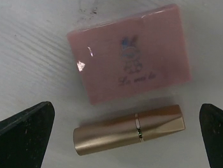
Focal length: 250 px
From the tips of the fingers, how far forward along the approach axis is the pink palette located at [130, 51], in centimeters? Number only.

3.7

